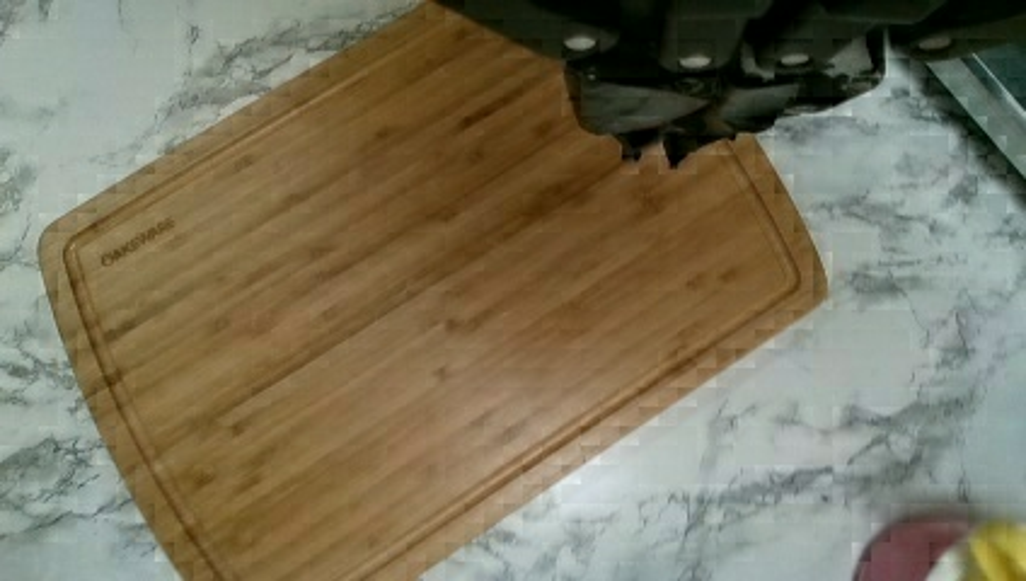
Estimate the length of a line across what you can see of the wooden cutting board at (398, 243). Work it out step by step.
Real size ≈ 29.4 cm
Edge pixels: (300, 78), (545, 487)
Size in the image = √((545 − 300)² + (487 − 78)²) = 477 px
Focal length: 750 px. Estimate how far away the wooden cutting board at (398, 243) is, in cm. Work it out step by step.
Depth = focal length × real size ÷ size in the image = 750 × 29.4 ÷ 477 = 46.2 cm
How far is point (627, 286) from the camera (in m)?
0.45
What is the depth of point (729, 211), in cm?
45.5
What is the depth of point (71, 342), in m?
0.45
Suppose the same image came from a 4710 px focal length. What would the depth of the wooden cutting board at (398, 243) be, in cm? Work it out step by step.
Depth = focal length × real size ÷ size in the image = 4710 × 29.4 ÷ 477 = 290.3 cm
